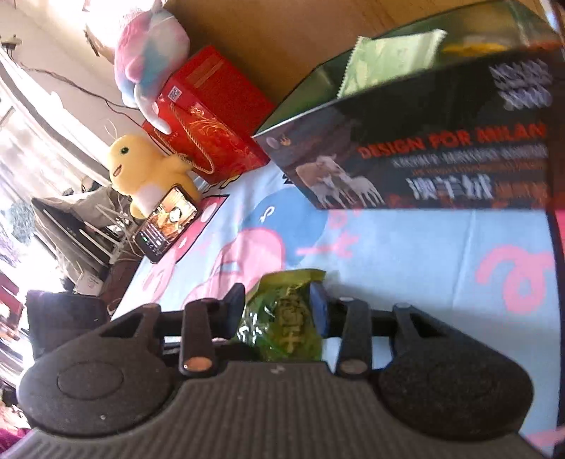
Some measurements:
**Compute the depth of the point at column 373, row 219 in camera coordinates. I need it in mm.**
176

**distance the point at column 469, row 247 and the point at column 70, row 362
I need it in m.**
0.170

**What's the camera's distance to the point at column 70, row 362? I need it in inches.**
1.8

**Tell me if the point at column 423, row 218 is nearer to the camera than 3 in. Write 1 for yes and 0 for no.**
0

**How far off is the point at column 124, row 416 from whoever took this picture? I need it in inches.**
1.4

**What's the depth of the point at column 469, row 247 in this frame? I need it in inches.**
4.4

